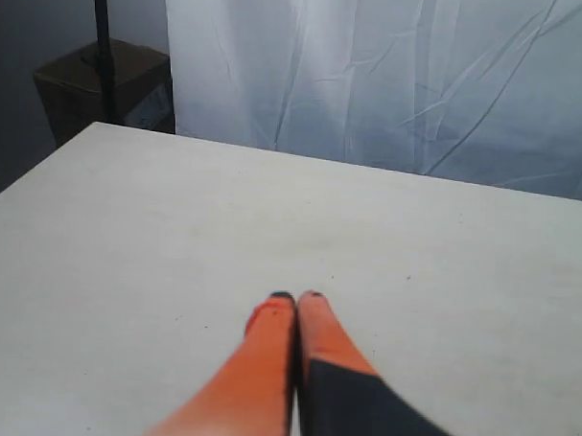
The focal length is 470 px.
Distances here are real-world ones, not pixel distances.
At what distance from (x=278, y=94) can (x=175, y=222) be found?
0.343 metres

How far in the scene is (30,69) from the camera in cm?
100.5

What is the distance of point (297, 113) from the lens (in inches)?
32.10

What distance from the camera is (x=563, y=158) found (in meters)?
0.773

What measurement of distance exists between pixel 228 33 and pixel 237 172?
24.9 cm

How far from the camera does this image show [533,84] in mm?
720

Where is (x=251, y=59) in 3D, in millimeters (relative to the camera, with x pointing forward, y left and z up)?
(770, 65, 261)

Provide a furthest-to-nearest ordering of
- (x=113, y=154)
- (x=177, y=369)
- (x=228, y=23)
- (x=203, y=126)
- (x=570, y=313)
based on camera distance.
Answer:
(x=203, y=126) → (x=228, y=23) → (x=113, y=154) → (x=570, y=313) → (x=177, y=369)

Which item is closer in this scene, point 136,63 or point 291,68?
point 291,68

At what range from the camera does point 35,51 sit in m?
0.976

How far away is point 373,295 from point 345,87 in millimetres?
413

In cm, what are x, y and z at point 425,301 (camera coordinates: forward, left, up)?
(49.3, -13.9, -8.6)

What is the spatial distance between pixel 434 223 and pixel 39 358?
45.5 centimetres

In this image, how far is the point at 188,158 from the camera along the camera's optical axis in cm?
67.9

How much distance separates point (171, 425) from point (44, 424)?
359 mm

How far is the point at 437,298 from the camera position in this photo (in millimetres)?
497

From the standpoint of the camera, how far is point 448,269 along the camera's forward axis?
536mm

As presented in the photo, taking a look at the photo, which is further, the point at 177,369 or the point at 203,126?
the point at 203,126

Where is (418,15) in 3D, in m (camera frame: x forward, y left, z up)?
(0.698, -0.190, 0.302)

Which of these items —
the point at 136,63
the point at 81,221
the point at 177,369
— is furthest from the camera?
the point at 136,63

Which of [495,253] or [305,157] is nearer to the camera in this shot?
[495,253]

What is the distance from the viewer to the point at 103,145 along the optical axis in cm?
69.0

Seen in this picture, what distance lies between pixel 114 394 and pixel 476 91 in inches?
25.90
